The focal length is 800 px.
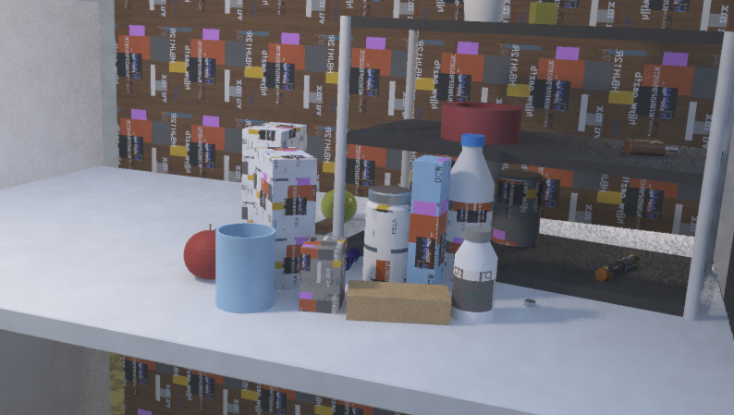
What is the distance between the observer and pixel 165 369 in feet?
6.428

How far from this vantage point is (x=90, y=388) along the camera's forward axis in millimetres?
1849

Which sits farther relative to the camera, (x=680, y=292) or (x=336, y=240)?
(x=680, y=292)

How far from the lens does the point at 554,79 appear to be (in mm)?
1518

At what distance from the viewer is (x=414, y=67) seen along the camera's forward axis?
1355 mm

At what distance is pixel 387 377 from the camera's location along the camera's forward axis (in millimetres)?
789

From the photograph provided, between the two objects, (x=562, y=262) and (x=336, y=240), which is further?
(x=562, y=262)

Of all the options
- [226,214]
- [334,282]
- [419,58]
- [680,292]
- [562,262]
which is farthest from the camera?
[419,58]

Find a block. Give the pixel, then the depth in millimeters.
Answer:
(543, 13), 1138 millimeters

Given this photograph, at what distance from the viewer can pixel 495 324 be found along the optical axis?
94.2 centimetres

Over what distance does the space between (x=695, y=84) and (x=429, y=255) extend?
735 millimetres

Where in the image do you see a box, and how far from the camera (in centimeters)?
[286,205], 100.3 centimeters

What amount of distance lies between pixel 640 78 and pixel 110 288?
1005 mm

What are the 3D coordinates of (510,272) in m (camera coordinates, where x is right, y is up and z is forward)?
(0.197, -0.089, 1.098)

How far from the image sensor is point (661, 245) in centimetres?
133.4

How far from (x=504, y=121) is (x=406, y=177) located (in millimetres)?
315

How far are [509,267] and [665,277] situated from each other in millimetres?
213

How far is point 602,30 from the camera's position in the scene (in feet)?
3.212

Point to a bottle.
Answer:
[474,278]

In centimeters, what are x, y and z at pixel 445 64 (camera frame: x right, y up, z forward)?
(15.4, 28.4, 158.0)
